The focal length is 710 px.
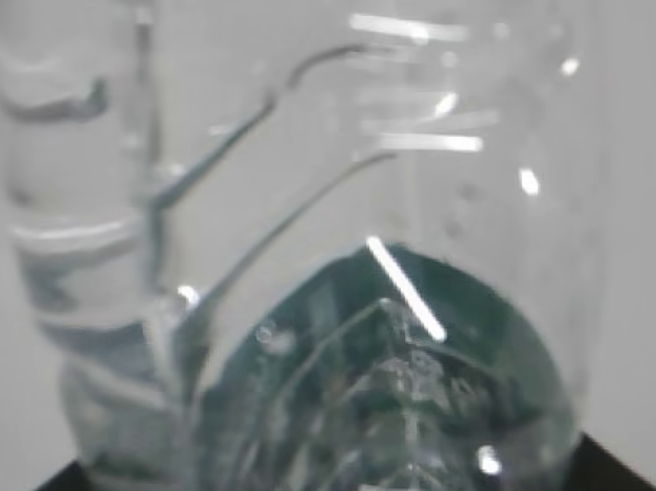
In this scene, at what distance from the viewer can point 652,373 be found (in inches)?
12.26

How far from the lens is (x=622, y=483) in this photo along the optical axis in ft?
0.272

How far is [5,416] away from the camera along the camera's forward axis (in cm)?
23.9

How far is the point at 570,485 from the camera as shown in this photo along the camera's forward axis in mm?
83

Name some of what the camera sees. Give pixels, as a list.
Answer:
- bottle (325, 305)

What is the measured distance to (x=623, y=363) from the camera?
12.30 inches

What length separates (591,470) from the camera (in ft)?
0.279
